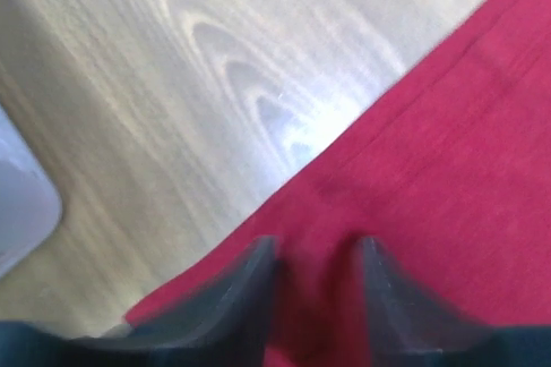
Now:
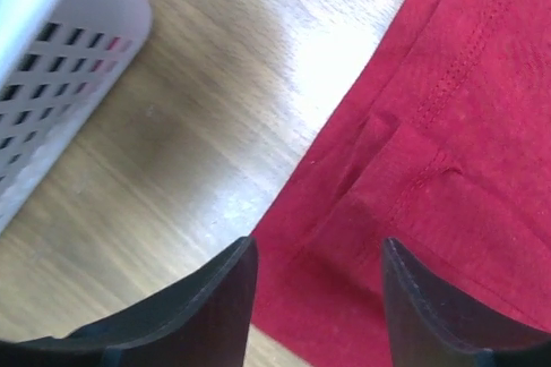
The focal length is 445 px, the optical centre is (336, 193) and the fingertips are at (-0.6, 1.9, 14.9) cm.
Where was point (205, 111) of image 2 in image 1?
[93, 307]
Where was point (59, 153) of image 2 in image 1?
out of view
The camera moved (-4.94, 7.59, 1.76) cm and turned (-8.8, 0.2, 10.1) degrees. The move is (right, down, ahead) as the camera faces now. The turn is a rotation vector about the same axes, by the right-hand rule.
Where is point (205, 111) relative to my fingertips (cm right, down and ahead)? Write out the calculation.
Match in image 1: (93, 307)
Lens distortion: small
With the camera's turn undone = (93, 307) rotated by (8.8, -0.2, -10.1) degrees = (116, 276)
Shift in y = 276 - 111 = 165 px
Pixels from centre = 276 - 193 = 83 px
Depth = (focal length × move down - pixels from centre × move ahead) / shift = (445 × 7.59 - 83 × 1.76) / 165 = (3377.55 - 146.08) / 165 = 3231.47 / 165 = 19.6 cm
Right of the camera = (x - centre x) × depth / focal length = (205 - 336) × 19.6 / 445 = -5.8 cm
Down from the camera = (y - centre y) × depth / focal length = (111 - 193) × 19.6 / 445 = -3.6 cm
From the fingertips = (right, down, depth) - fingertips = (-5.8, -3.6, 19.6) - (-0.6, 1.9, 14.9) = (-5.2, -5.5, 4.7) cm
Between the fingers? no
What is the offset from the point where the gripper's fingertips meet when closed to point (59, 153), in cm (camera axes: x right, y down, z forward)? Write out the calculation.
Match in image 1: out of view, so can't triangulate
Depth ≈ 19.4 cm
Right of the camera ≈ -12.3 cm
Down from the camera ≈ -1.8 cm
From the fingertips = (right, down, depth) - fingertips = (-12.3, -1.8, 19.4) - (-0.6, 1.9, 14.9) = (-11.7, -3.7, 4.5) cm
Between the fingers? no
